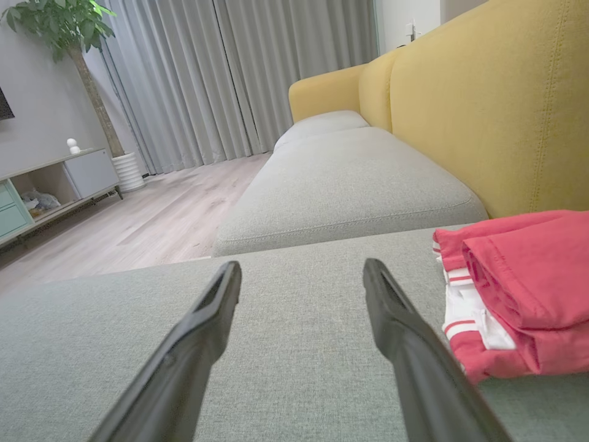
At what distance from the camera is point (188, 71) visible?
3510 millimetres

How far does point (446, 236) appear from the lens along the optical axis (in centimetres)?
26.1

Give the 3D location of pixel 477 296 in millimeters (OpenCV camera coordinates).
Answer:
(139, 57, 223)

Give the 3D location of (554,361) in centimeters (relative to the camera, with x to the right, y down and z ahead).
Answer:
(13.1, 7.1, 14.2)

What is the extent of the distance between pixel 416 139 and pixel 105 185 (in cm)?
266.7

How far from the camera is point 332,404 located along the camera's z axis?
0.18 meters

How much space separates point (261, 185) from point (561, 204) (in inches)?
25.28

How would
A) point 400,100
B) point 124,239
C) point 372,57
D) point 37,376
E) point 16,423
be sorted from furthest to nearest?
point 372,57 → point 124,239 → point 400,100 → point 37,376 → point 16,423

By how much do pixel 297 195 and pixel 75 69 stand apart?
11.646 feet

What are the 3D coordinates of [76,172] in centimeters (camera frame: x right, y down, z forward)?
(-173.2, -38.1, 243.3)

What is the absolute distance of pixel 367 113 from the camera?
6.740ft

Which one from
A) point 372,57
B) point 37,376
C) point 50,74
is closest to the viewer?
point 37,376

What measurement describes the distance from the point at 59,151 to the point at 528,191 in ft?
10.97

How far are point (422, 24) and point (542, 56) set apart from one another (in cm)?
166.4

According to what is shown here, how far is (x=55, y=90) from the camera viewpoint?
2.80 m

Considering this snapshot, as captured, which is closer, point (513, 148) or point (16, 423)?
point (16, 423)

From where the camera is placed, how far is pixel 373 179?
673mm

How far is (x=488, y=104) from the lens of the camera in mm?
567

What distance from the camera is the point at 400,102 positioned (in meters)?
1.26

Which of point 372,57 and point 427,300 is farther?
point 372,57

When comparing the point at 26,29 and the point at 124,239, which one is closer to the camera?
the point at 124,239

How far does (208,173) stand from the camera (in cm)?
329.3

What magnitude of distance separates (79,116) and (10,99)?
0.67 metres
